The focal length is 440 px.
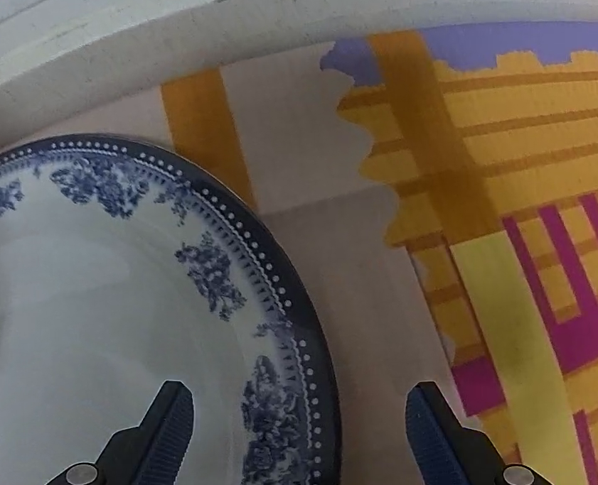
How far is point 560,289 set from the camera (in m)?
0.142

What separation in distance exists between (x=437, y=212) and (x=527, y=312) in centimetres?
4.9

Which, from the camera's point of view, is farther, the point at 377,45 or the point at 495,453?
the point at 377,45

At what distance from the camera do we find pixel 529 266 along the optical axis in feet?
0.478

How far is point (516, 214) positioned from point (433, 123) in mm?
48

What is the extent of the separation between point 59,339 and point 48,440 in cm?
3.7

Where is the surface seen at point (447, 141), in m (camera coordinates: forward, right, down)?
(0.162, 0.058, -0.040)

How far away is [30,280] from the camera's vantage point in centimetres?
14.5

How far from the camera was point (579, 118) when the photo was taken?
168 millimetres

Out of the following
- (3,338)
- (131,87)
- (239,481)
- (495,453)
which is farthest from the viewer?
(131,87)

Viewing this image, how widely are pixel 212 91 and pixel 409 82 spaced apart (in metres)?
0.079

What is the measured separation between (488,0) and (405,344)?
16.2 centimetres

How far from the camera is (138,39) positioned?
0.148m

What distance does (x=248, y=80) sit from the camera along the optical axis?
0.543ft

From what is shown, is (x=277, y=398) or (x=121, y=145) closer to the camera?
(x=277, y=398)

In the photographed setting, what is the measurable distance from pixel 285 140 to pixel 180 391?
0.097m

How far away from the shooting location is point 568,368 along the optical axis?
0.132m

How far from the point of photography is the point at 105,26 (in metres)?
0.141

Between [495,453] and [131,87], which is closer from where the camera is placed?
[495,453]

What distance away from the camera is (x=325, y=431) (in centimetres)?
11.6

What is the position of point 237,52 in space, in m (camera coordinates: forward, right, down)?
(0.166, -0.025, -0.078)

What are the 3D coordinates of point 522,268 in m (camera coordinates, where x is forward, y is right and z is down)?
(0.146, 0.082, 0.008)

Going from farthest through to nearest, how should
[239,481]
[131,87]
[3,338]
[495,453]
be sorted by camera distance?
[131,87], [3,338], [239,481], [495,453]
